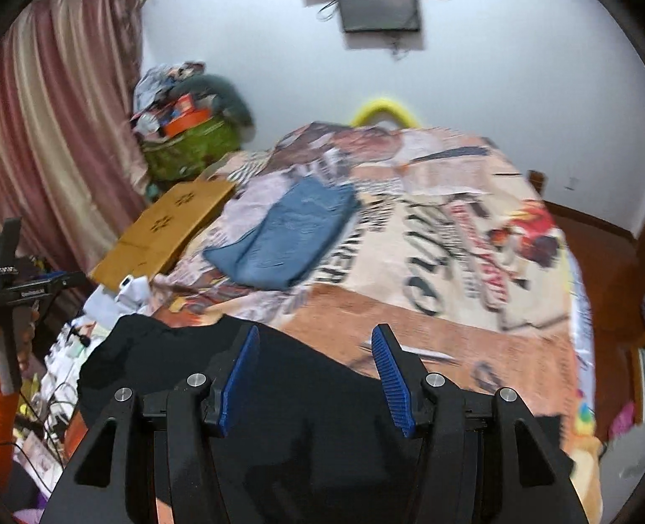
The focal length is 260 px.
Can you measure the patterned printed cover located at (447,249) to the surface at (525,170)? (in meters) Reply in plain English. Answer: A straight line from the patterned printed cover located at (447,249) to the surface at (525,170) would be 1.365 m long.
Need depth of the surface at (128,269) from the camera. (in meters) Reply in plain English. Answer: Along the camera's viewing axis, the surface at (128,269) is 0.566 m out.
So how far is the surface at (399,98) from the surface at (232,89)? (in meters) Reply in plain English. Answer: The distance separating the surface at (399,98) and the surface at (232,89) is roughly 0.970 m.
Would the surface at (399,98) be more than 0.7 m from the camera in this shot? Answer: yes
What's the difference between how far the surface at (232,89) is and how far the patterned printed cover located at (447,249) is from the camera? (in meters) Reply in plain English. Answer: Compared with the patterned printed cover located at (447,249), the surface at (232,89) is farther from the lens by 0.886 m.
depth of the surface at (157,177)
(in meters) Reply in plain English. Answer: The camera sees the surface at (157,177) at a depth of 1.479 m.
